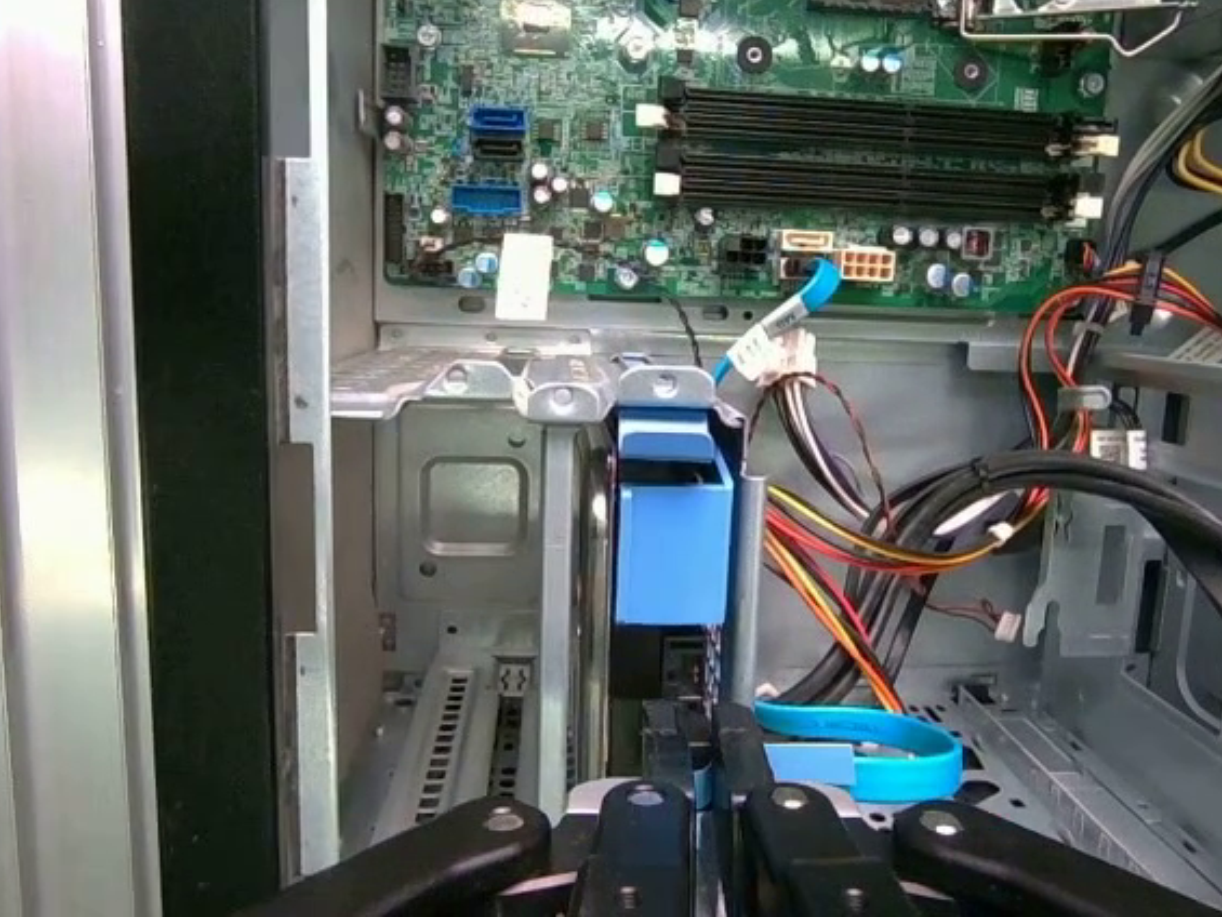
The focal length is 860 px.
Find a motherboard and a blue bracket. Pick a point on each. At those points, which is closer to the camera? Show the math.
Motherboard: pixel (712, 83), depth ~ 28.3 cm
Blue bracket: pixel (673, 468), depth ~ 15.8 cm
Comparison: 15.8 < 28.3
Closer to the camera: blue bracket
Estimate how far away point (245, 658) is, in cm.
13.6
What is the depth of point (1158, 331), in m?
0.286
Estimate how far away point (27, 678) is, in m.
0.309
